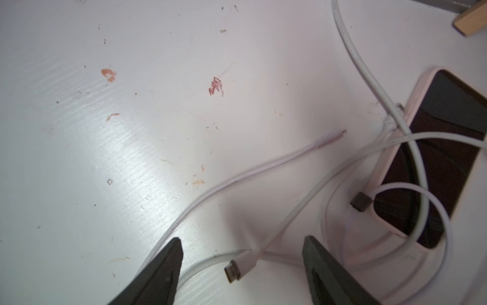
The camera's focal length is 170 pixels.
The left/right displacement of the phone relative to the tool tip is 0.19 meters right.
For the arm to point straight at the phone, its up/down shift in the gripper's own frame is 0.06 meters up.
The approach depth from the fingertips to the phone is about 0.11 meters.
